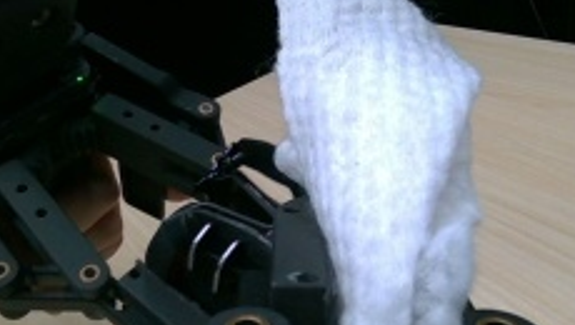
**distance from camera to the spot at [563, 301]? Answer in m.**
approx. 0.243 meters

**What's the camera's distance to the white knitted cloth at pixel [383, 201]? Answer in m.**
approx. 0.079 meters

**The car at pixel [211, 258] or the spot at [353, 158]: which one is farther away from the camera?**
the car at pixel [211, 258]

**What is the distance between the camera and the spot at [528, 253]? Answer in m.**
approx. 0.273 meters

